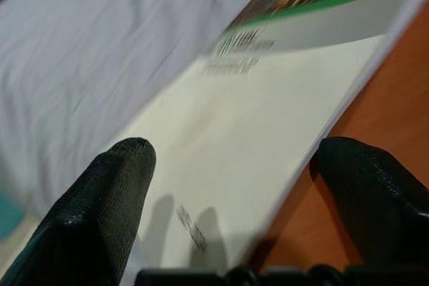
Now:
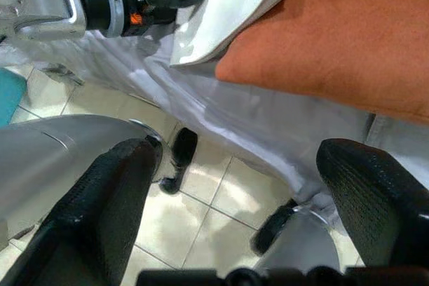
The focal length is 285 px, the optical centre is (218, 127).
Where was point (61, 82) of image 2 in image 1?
hidden
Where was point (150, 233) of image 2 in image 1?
out of view
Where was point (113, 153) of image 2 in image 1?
on the gripper
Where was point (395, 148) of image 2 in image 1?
out of view
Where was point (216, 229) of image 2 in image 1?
out of view
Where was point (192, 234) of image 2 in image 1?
out of view
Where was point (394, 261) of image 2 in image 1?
on the gripper
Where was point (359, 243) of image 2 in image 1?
on the gripper
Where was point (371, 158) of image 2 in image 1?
on the gripper
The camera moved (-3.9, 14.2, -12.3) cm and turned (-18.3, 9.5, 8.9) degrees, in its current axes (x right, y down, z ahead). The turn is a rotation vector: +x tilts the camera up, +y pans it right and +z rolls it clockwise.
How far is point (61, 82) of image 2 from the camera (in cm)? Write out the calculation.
Match in image 1: hidden, so can't triangulate
Depth: about 94.9 cm
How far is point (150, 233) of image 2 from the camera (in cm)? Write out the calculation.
Match in image 1: out of view, so can't triangulate
Depth: about 79.5 cm
